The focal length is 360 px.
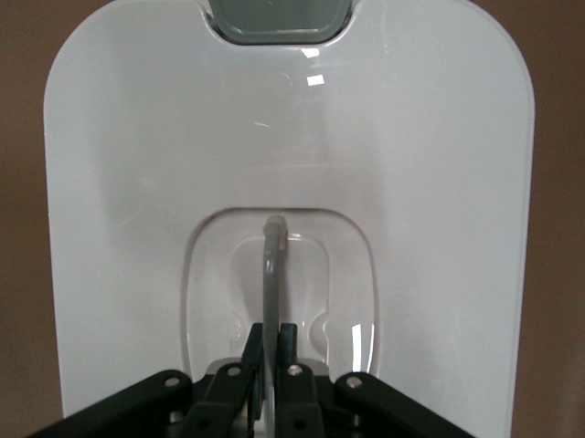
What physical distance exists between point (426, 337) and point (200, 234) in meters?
0.118

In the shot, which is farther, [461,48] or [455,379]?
[455,379]

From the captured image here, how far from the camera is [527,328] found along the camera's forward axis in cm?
40.5

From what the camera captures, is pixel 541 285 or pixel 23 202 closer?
pixel 541 285

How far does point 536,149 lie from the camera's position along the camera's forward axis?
14.17 inches

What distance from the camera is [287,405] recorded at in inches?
3.66

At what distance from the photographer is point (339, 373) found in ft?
0.572

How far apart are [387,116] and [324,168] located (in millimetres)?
35

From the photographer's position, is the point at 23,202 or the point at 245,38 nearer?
the point at 245,38

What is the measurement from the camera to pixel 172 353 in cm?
18.1

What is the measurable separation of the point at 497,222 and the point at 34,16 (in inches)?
20.96

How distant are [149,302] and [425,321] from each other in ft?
0.440

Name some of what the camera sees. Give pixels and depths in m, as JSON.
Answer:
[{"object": "thin grey handle", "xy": [271, 275], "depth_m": 0.156}]

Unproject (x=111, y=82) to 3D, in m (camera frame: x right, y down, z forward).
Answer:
(-0.081, -0.062, 0.156)

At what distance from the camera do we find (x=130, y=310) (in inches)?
6.91

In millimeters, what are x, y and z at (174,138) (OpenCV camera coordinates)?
(-55, -39, 160)

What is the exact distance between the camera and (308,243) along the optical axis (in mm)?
167

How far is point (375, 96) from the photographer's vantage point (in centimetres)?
15.2
